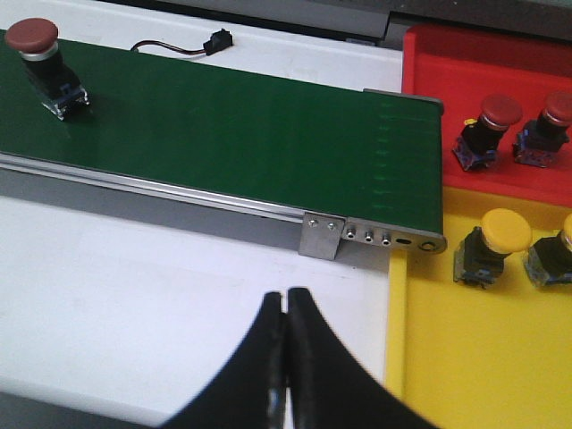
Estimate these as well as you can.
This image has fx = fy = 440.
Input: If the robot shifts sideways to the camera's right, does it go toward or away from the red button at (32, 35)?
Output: Away from
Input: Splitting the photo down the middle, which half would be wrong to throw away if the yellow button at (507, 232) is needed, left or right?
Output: Right
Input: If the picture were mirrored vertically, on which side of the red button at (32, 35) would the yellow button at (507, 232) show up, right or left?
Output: Right
